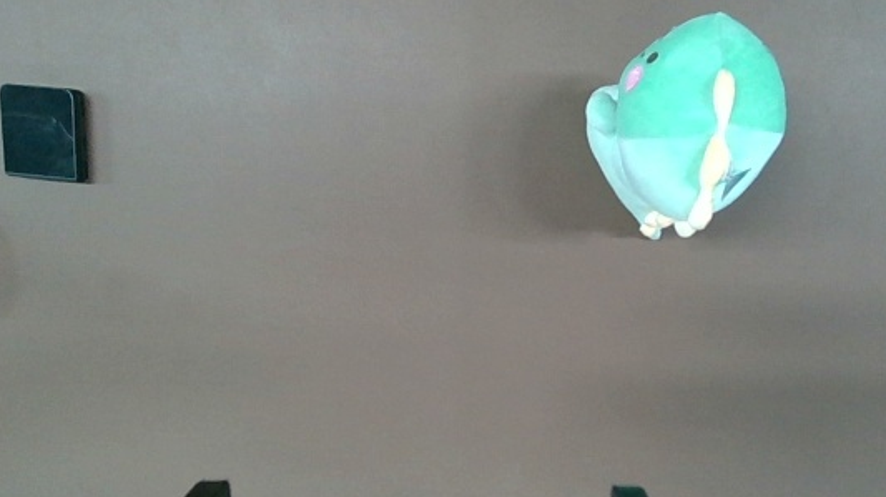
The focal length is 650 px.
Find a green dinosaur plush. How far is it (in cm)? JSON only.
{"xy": [689, 123], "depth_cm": 38.2}
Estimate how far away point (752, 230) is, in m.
0.563
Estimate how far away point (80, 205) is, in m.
0.614
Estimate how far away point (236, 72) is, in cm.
57.7
